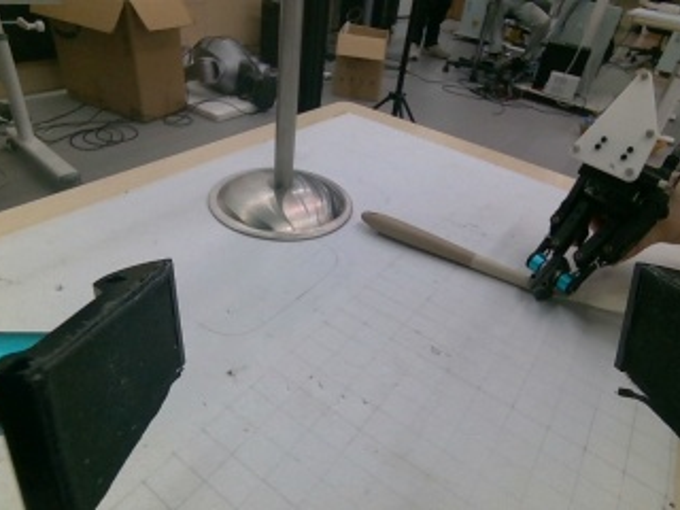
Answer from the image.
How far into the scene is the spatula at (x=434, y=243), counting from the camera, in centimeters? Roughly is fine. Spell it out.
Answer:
Forty-four centimetres
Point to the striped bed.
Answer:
Can't see any striped bed
